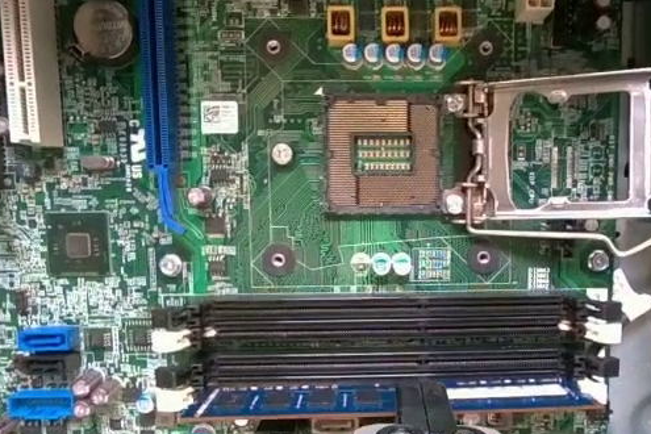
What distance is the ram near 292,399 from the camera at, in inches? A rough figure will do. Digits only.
7
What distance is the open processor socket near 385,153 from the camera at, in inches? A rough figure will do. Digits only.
7
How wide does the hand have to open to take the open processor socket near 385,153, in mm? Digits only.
39
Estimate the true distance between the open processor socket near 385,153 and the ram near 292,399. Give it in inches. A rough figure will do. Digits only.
4
